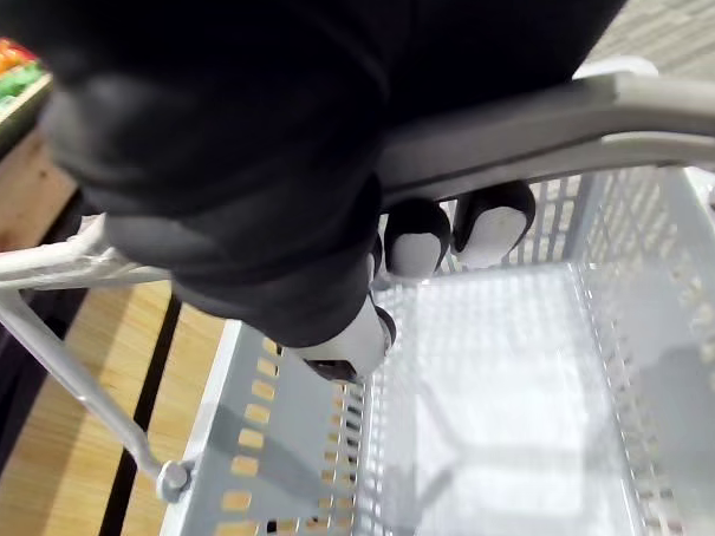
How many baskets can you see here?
Just one
Which is the far one, pixel column 238, row 373 or pixel column 374, row 432?
pixel column 374, row 432
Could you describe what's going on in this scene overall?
A black hand or gripper with pale fingertips is holding the handle of a light grey plastic basket with perforated sides. The basket looks empty and is lit by bright light. Wooden slats are on the left, with a bit of red, orange and green in the top left corner.
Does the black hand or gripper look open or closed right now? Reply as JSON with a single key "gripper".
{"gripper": "closed"}
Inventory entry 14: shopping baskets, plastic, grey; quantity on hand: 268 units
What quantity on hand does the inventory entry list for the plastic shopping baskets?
268 units
